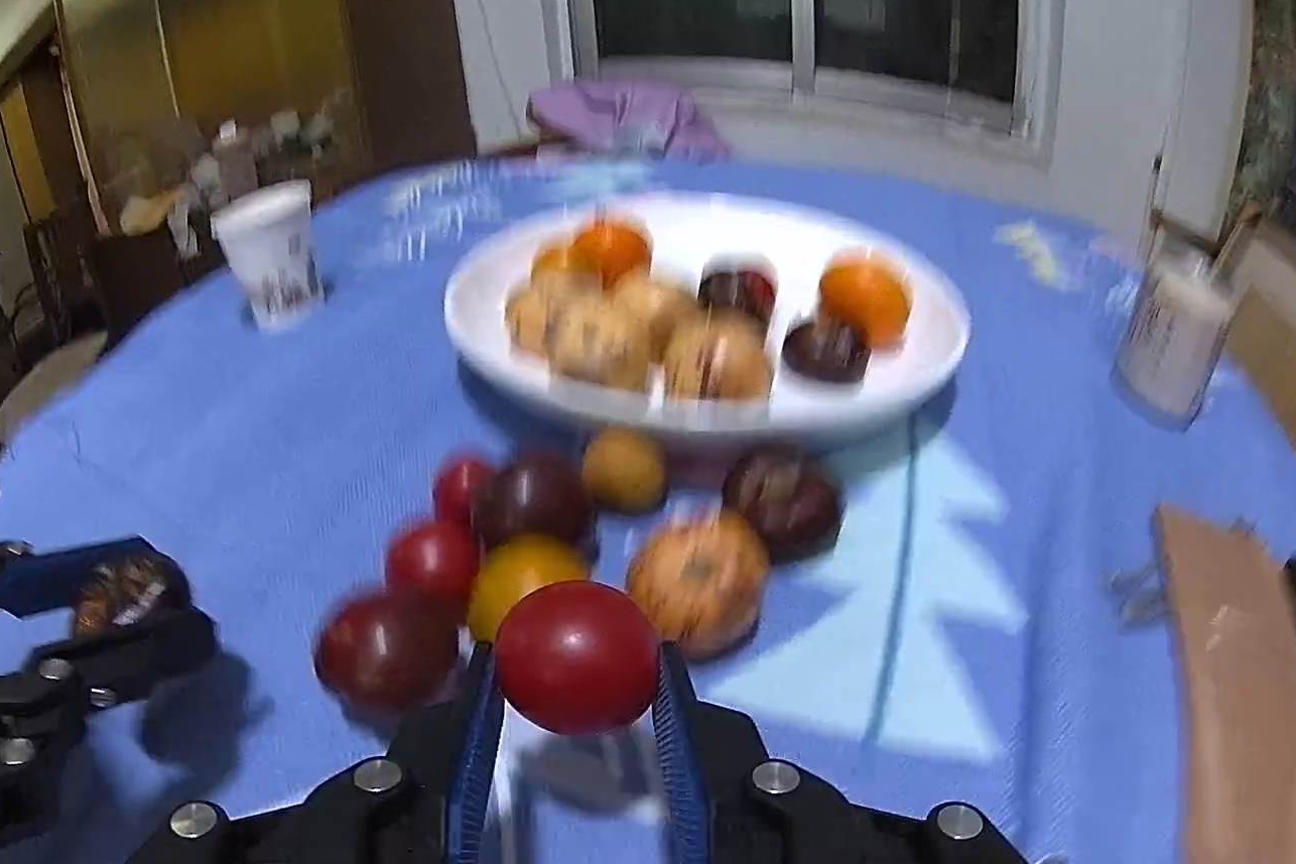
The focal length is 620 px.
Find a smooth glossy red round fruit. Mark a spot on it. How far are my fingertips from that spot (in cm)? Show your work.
Where the fingertips would meet: at (584, 674), depth ≈ 12.9 cm
Smooth glossy red round fruit: at (577, 657), depth ≈ 10.5 cm
Forward = object depth - fingertip depth = 10.5 - 12.9 = -2.4 cm
Right of the fingertips ≈ -0.1 cm
Down from the fingertips ≈ -1.0 cm
Total distance = √(forward² + right² + down²) = √((-2.4)² + (-0.1)² + (-1.0)²) = 2.6 cm
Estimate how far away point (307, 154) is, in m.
1.276
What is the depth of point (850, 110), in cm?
108.2
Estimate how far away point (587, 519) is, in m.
0.192
